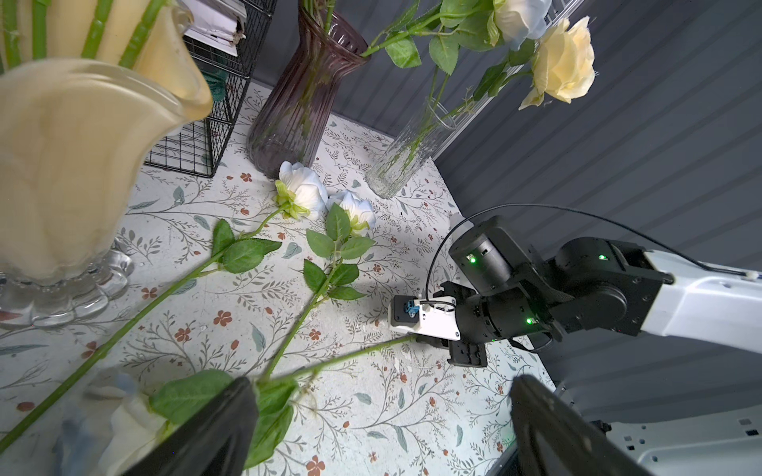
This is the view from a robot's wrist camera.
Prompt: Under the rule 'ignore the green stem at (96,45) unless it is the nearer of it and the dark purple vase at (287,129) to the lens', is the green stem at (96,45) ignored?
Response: no

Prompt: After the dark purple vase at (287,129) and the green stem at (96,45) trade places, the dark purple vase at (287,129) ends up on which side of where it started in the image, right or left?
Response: left

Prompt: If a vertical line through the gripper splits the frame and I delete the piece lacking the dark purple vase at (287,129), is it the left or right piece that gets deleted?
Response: right

